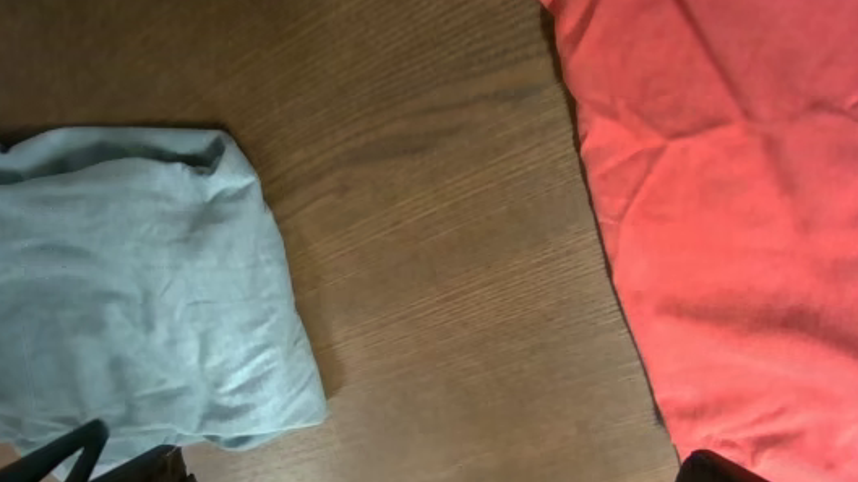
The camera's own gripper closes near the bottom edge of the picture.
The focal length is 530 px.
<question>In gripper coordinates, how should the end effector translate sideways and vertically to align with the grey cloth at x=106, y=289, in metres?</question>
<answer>0.178 m to the left; 0.051 m down.</answer>
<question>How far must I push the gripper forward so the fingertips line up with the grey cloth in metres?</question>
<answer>0.184 m.</answer>
